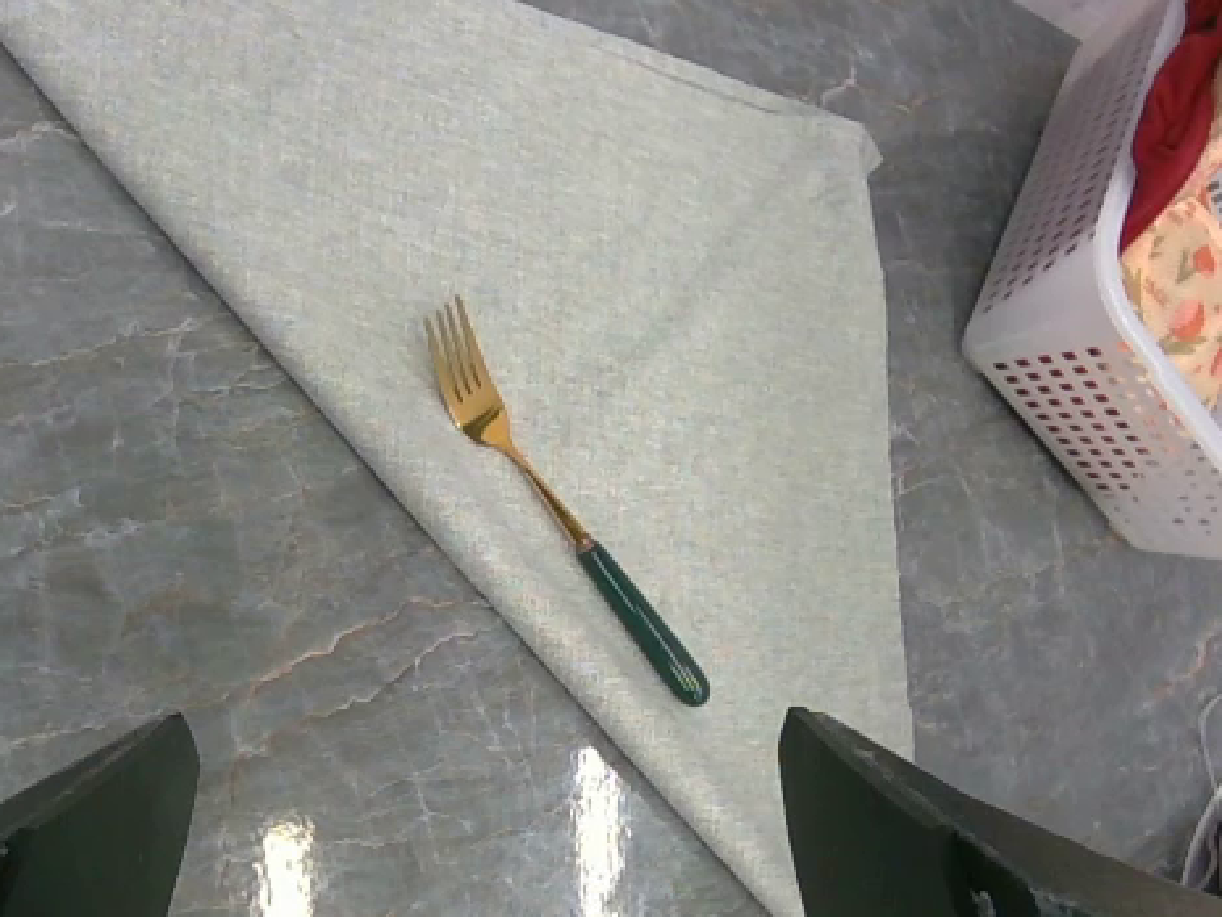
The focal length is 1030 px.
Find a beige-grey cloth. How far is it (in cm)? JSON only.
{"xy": [361, 145], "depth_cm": 38.4}
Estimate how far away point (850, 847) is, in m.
0.120
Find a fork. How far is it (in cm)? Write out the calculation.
Location: (471, 395)
Opposite edges: (430, 319), (675, 696)
Span in the image = sqrt((675 - 430)^2 + (696 - 319)^2) = 450 px
Real span: about 17.9 cm
Depth = focal length * real span / span in the image = 1030 * 17.9 / 450 = 41.0 cm
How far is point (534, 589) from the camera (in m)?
0.393
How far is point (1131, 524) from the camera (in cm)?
59.4
